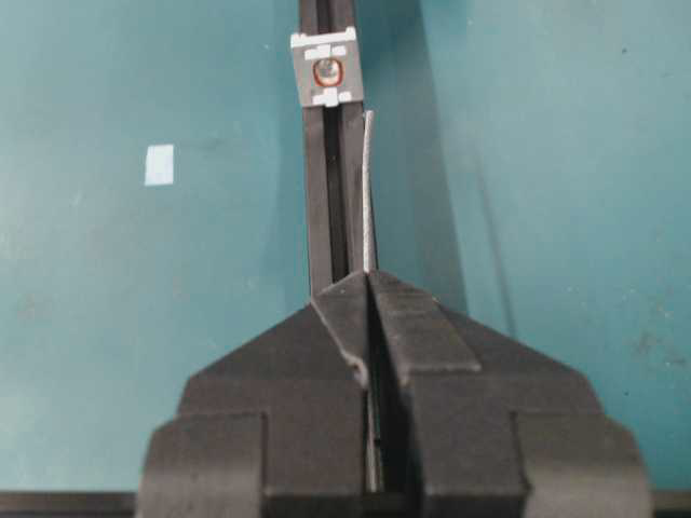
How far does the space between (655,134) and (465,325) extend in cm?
18.2

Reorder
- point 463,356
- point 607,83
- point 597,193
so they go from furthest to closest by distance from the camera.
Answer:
1. point 607,83
2. point 597,193
3. point 463,356

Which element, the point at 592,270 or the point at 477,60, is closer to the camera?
the point at 592,270

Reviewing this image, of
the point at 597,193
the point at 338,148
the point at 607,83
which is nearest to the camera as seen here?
the point at 338,148

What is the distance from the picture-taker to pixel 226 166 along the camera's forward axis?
262 mm

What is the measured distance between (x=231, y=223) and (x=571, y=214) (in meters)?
0.118

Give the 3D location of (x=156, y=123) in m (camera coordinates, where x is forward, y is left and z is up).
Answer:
(0.274, 0.072, 0.057)

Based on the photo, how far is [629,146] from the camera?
9.85 inches

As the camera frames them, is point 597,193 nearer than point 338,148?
No

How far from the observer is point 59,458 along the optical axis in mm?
218

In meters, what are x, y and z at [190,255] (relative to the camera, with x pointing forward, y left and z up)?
(0.246, 0.053, 0.005)

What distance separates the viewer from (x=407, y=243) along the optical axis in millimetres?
241

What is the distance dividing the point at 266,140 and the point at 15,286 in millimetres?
104

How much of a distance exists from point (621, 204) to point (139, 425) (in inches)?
6.91

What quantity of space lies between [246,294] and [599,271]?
0.117m

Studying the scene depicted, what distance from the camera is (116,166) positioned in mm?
266

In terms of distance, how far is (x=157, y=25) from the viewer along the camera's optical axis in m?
0.298

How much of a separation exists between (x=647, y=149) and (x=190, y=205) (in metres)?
0.165

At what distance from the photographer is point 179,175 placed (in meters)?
0.262

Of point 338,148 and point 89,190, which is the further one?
point 89,190

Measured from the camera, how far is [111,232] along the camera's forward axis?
25.3 centimetres

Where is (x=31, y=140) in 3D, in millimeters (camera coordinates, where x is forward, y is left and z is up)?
(276, 122, 50)

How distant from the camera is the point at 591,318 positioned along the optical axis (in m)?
0.223
